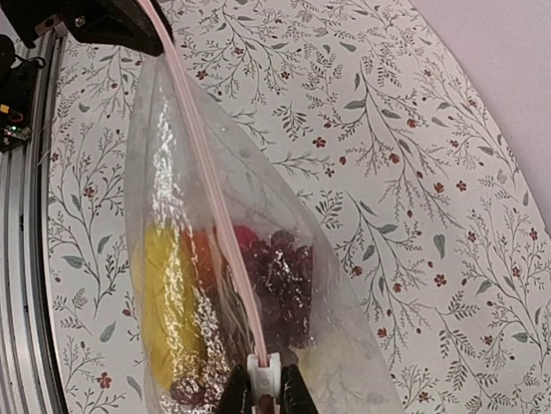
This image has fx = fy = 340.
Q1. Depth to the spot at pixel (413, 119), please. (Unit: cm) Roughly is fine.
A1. Looks like 47 cm.

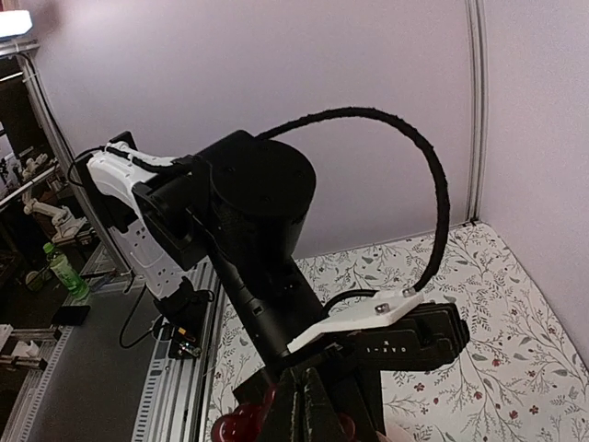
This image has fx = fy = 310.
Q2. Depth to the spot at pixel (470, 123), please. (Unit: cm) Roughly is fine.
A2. Looks like 67 cm.

